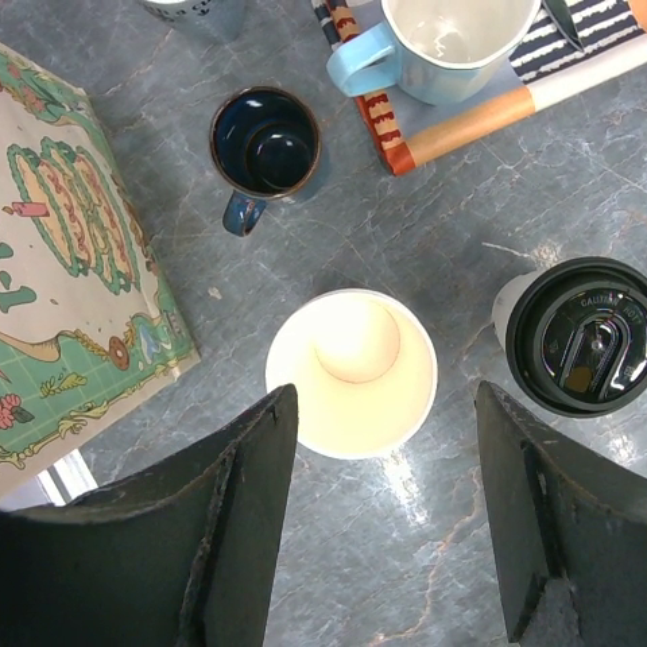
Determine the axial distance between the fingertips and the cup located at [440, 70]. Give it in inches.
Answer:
~7.7 inches
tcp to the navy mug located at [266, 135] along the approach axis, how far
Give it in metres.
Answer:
~0.247 metres
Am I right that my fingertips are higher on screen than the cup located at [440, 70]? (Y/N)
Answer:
N
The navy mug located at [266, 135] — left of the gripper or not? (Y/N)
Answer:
Y
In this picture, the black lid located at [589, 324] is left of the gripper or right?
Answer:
right
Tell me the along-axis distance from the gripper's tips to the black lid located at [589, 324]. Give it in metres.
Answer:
~0.097 metres
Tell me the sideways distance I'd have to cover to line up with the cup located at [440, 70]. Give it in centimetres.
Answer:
right: 2.7 centimetres
